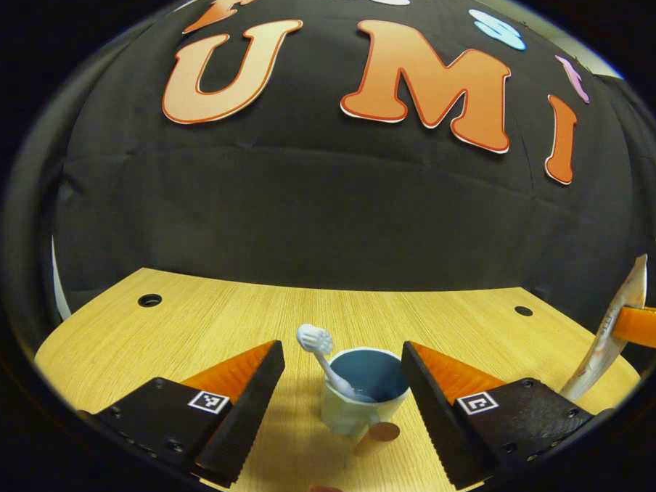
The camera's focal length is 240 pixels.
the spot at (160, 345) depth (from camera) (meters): 0.271
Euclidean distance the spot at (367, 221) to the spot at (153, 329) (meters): 0.482
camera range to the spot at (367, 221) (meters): 0.462
